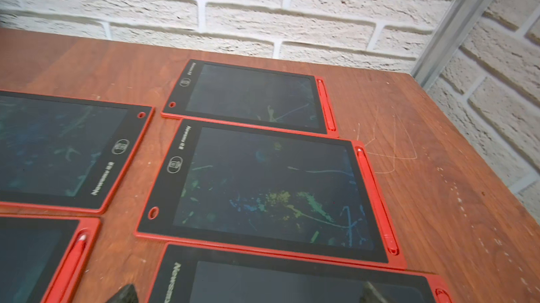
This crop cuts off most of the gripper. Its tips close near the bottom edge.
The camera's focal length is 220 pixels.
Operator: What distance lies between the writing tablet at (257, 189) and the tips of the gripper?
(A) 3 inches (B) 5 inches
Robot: B
